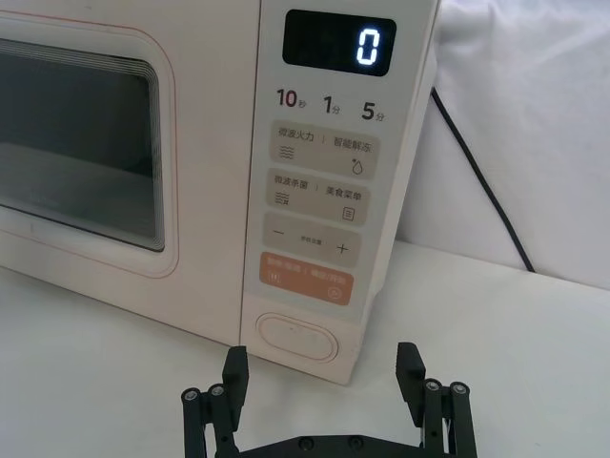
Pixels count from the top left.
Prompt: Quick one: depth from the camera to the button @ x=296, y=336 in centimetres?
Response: 24.8

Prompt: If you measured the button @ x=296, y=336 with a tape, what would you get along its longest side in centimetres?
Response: 5.6

